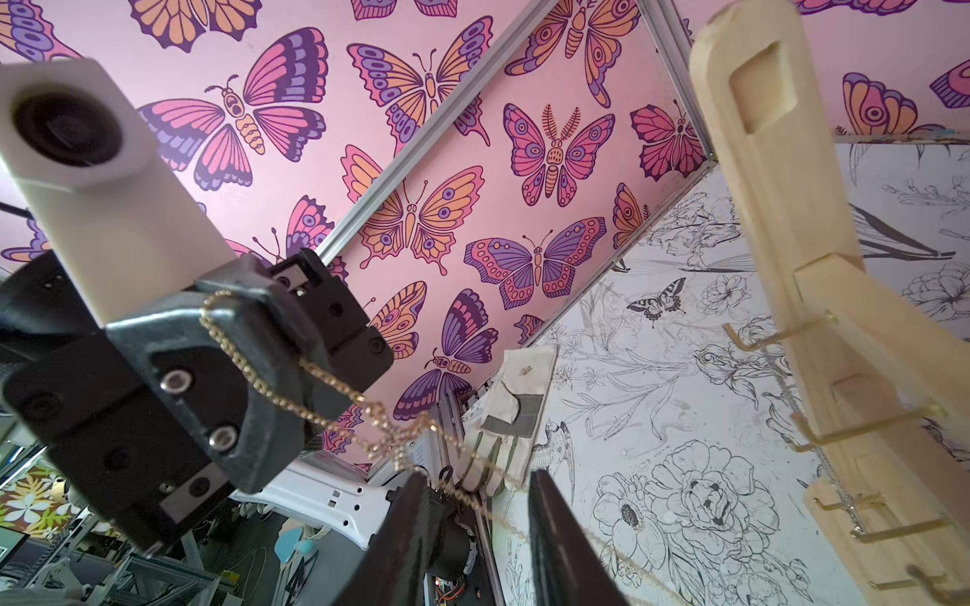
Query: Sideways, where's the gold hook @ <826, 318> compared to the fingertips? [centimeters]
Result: right: 14.0 centimeters
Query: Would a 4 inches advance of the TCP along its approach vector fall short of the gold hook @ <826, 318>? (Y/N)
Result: N
